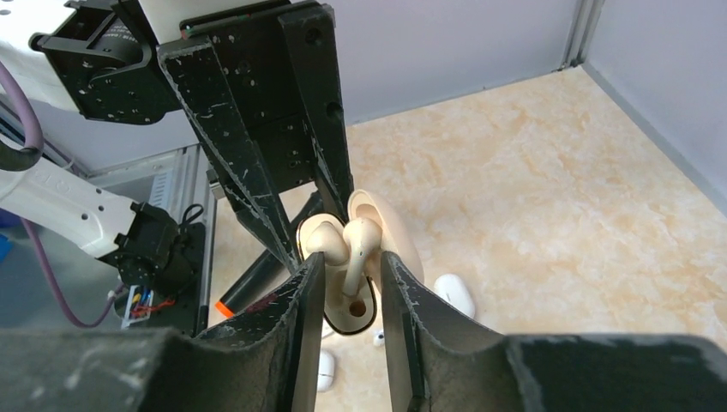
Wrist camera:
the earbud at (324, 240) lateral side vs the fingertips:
left
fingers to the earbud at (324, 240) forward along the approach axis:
0.005 m
